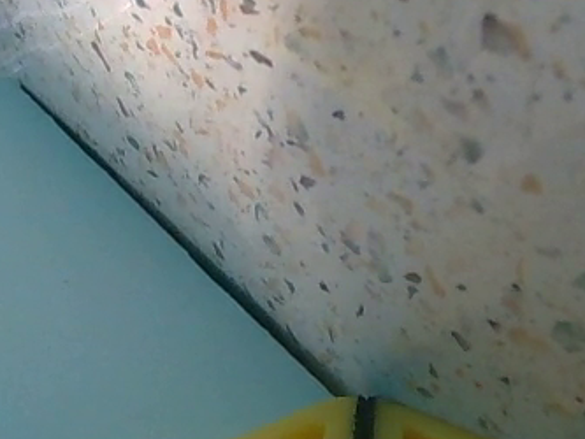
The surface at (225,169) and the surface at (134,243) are 0.036 m apart.
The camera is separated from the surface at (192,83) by 0.083 m.
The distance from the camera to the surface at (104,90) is 0.108 m.
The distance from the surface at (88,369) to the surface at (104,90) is 0.042 m.
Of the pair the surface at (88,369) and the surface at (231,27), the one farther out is the surface at (88,369).
